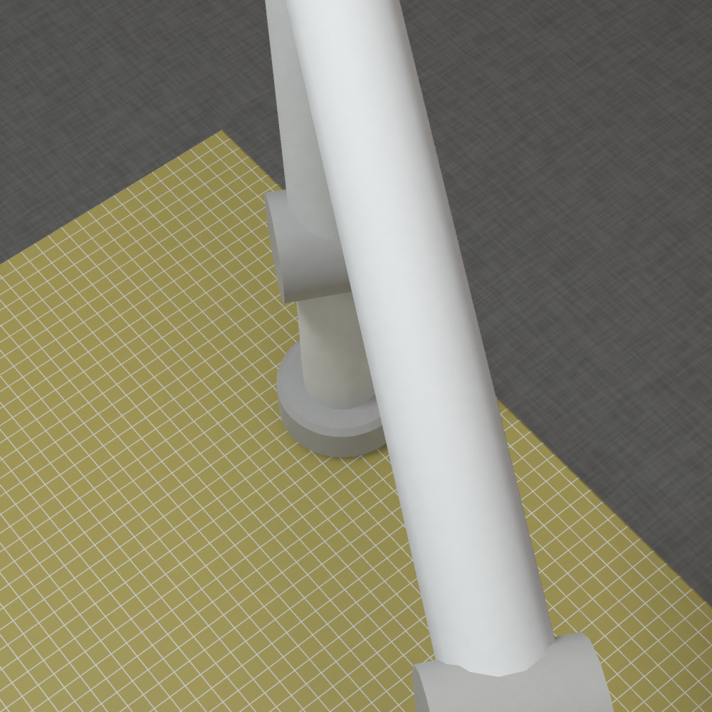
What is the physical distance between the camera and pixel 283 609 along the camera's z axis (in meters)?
1.115

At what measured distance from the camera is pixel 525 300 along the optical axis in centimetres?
220.5

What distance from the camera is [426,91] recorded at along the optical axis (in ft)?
7.903

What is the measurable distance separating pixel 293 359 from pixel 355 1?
1.410 ft

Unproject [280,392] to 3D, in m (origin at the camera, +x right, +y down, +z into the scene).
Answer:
(-0.051, 0.025, 1.169)

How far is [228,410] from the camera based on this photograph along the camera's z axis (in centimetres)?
120.0

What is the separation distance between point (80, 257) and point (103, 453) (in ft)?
0.564

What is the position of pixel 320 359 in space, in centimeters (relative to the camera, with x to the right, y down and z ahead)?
(-2.3, 0.3, 111.3)

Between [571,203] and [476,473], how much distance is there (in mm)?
1593

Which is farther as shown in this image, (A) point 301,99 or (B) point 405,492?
(A) point 301,99

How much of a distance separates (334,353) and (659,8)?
5.058 ft

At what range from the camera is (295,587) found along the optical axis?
112.3 cm

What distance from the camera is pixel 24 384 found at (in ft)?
3.989

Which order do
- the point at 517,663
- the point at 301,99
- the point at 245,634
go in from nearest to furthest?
the point at 517,663 < the point at 301,99 < the point at 245,634

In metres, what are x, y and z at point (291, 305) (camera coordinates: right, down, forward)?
(-0.047, -0.036, 1.249)

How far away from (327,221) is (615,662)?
33.9 cm

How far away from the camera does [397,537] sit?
1.142 meters

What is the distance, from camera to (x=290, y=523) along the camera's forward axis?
3.771 feet

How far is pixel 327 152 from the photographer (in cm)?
78.6

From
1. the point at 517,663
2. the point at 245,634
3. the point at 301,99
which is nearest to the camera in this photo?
the point at 517,663

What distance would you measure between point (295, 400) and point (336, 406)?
0.029 meters

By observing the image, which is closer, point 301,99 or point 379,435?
point 301,99
